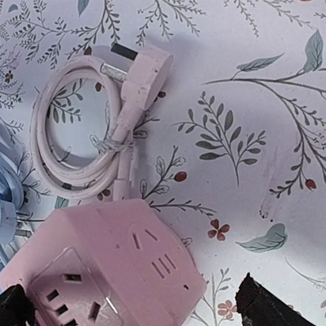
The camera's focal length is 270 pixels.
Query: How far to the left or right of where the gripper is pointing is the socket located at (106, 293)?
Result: 0.9 centimetres left
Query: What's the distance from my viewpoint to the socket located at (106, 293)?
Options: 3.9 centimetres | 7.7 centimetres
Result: 7.7 centimetres
